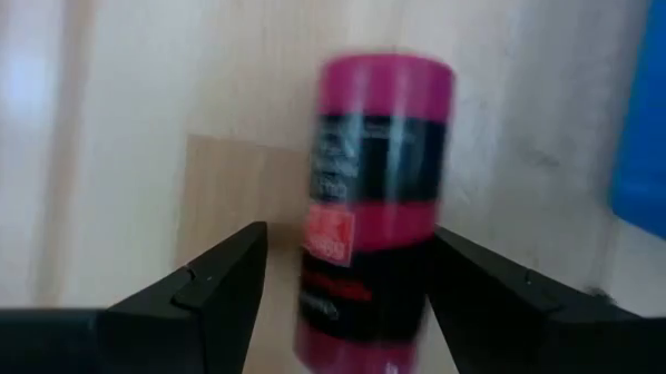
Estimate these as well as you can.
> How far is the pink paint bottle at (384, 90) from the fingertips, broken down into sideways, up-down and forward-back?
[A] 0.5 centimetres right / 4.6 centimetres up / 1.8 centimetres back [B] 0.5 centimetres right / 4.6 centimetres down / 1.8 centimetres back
A
